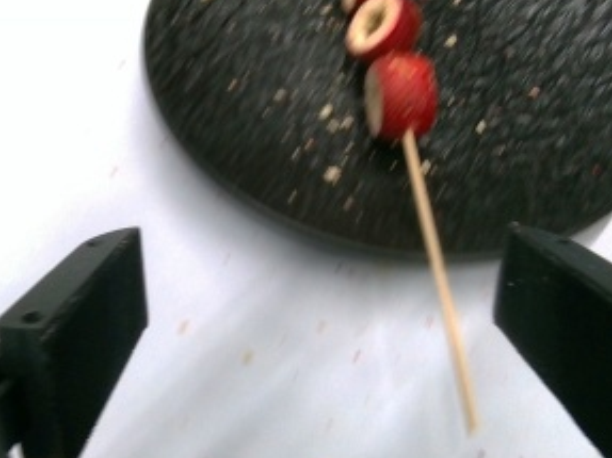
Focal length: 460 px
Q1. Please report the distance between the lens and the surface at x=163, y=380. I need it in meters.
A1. roughly 0.15 meters

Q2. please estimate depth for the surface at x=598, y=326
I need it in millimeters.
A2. roughly 76 millimeters

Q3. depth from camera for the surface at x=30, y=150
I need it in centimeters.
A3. roughly 18 centimeters

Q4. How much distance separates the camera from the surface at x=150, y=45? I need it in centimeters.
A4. roughly 18 centimeters

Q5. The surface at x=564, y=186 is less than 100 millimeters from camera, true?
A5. no

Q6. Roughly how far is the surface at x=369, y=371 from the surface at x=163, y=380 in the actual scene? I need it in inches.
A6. roughly 3 inches

